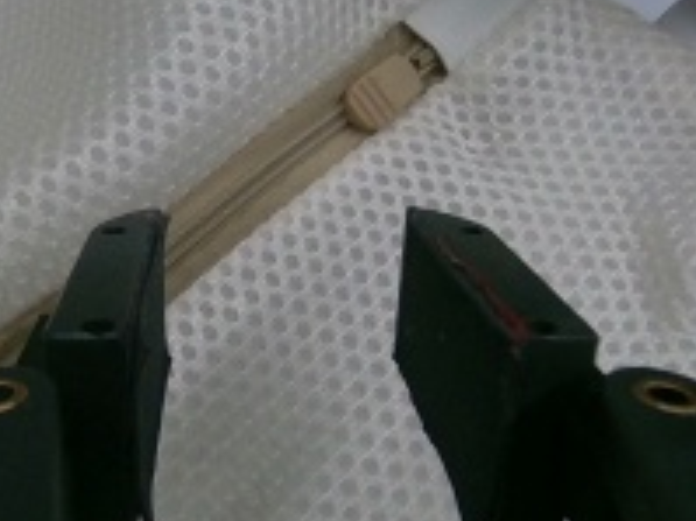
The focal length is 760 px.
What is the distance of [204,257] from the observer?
0.130 m

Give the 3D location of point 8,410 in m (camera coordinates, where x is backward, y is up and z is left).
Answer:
(-0.063, -0.013, 0.030)

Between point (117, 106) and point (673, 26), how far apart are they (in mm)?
116

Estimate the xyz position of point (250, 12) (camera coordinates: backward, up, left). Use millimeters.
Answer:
(-138, 46, 18)

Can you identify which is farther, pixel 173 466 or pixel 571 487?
pixel 173 466

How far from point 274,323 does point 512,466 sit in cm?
5.8

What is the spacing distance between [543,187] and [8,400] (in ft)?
0.378

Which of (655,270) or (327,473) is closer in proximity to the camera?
(327,473)

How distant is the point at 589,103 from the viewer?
165 mm

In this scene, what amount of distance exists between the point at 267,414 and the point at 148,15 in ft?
0.248

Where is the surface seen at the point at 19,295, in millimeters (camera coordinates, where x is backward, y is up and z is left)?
(-111, -6, 51)

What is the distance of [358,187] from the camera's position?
0.145 metres

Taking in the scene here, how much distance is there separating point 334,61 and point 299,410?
0.067m

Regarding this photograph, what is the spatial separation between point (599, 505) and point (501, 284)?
0.077 feet

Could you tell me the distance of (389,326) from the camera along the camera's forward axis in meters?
0.129

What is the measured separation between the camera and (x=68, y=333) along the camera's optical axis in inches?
2.75

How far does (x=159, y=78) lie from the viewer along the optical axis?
5.20 inches

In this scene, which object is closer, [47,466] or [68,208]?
[47,466]

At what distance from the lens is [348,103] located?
0.149 meters

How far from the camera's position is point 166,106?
0.434 ft

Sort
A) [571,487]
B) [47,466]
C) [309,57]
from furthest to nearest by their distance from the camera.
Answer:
[309,57] → [571,487] → [47,466]

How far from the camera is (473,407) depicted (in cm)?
8.3

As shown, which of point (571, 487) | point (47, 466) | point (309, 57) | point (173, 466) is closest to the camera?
point (47, 466)
